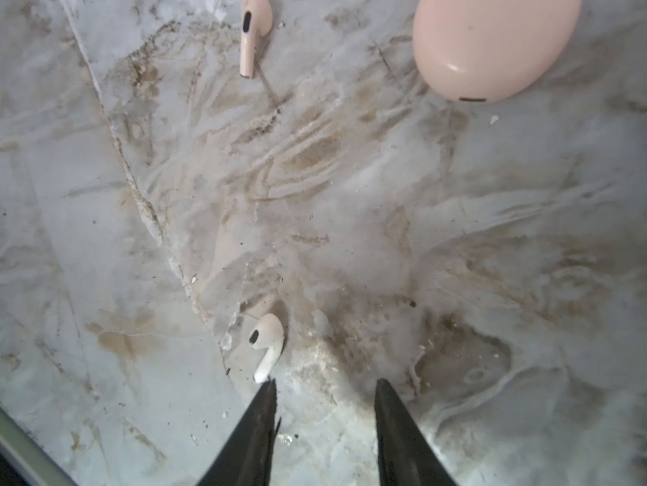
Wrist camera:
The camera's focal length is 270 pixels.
camera to the pink earbud located at (252,33) distance pls
In cm, please.
12.2 cm
Is it the white earbud located at (267,344) or the closed pink case located at (494,46) that's closer to the camera?
the closed pink case
distance from the tabletop located at (532,253) to the white earbud located at (267,344)? In cm, please.
11.5 cm
What depth would a depth sensor at the camera report for the tabletop located at (532,253)? In cm, please.
9.9 cm
Which of these is closer to the viewer: the point at (384,348) or the point at (191,222)?
the point at (384,348)
In the actual world, the closed pink case located at (494,46) is how far from the pink earbud located at (252,33)? In cm, please.
9.8 cm
distance camera the point at (251,143)
In cm, please.
13.5 cm
